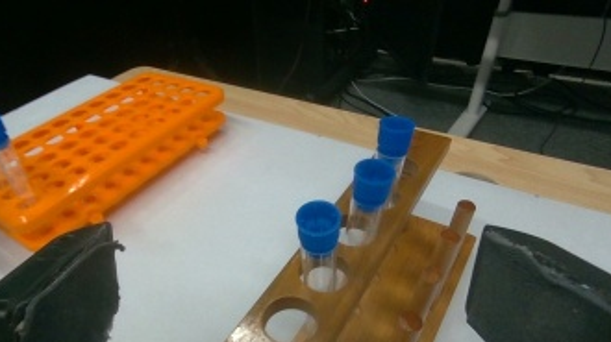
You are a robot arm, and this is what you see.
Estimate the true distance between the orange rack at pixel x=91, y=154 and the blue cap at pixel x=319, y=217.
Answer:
Roughly 26.0 cm.
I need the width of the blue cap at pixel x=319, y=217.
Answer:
Roughly 1.5 cm.
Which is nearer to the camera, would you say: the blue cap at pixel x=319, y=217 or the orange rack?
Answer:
The blue cap.
